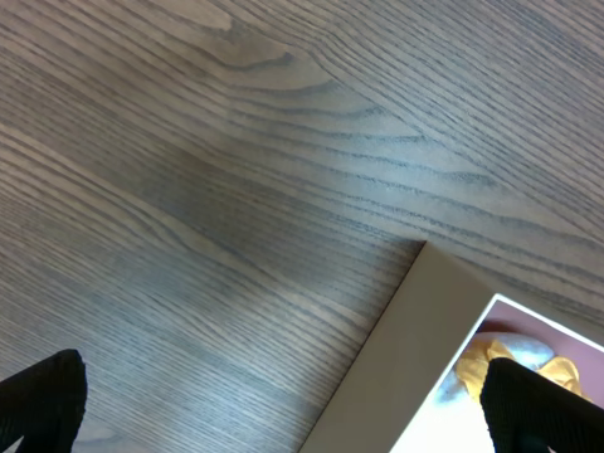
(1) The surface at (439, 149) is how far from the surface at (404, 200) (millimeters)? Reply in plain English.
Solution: The actual distance between the surface at (404, 200) and the surface at (439, 149) is close to 38 mm.
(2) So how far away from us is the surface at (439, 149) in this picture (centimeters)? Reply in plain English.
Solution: Seen from the camera, the surface at (439, 149) lies at a depth of 25.3 cm.
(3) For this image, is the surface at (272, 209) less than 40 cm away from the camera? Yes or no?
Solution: yes
